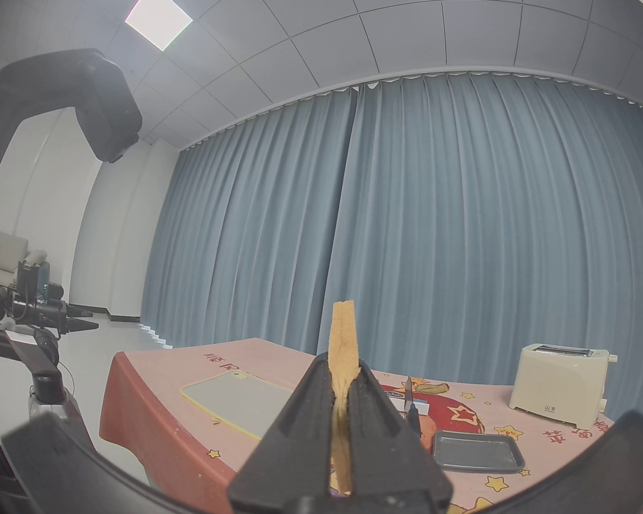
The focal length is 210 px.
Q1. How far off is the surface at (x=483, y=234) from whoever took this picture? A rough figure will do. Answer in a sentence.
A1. Relative to the camera, the surface at (x=483, y=234) sits at a depth of 96 centimetres.

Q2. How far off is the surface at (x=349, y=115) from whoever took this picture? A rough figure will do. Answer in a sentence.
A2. Relative to the camera, the surface at (x=349, y=115) sits at a depth of 153 centimetres.

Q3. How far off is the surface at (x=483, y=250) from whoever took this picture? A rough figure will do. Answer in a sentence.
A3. Relative to the camera, the surface at (x=483, y=250) sits at a depth of 95 centimetres.

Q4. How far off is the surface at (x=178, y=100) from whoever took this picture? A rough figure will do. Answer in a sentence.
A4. Relative to the camera, the surface at (x=178, y=100) sits at a depth of 190 centimetres.

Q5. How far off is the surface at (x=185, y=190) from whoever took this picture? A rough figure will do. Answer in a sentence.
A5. Relative to the camera, the surface at (x=185, y=190) sits at a depth of 253 centimetres.

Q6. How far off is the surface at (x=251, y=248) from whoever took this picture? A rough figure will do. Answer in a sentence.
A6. Relative to the camera, the surface at (x=251, y=248) sits at a depth of 172 centimetres.

